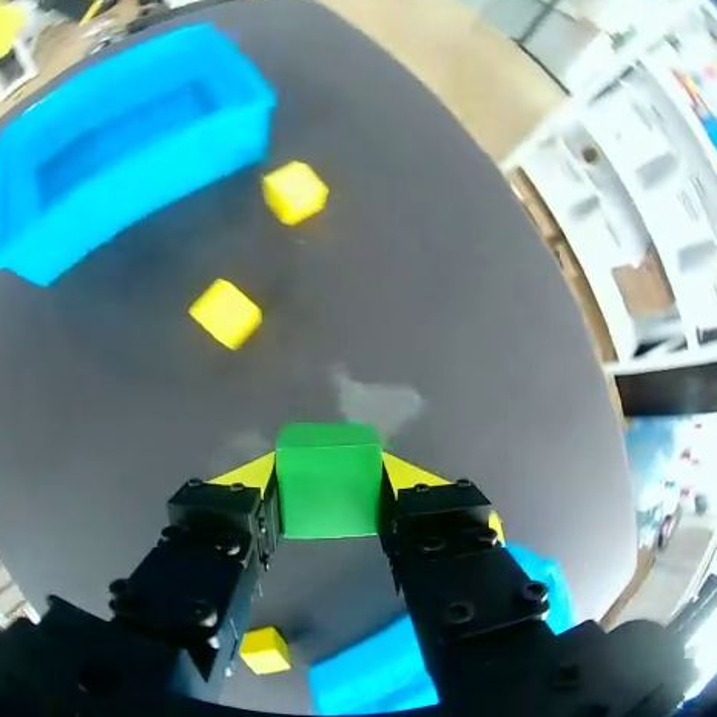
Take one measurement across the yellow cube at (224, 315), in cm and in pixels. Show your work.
True size ≈ 3.0 cm
Edge pixels: (210, 332), (243, 295)
Size in pixels = sqrt((243 - 210)^2 + (332 - 295)^2) = 50 px
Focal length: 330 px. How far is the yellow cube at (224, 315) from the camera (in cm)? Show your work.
Depth = focal length * true size / size in pixels = 330 * 3.0 / 50 = 19.8 cm
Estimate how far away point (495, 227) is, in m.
0.264
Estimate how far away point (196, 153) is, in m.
0.180
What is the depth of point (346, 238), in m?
0.236
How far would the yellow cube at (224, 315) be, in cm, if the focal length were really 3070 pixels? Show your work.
Depth = focal length * true size / size in pixels = 3070 * 3.0 / 50 = 184.2 cm
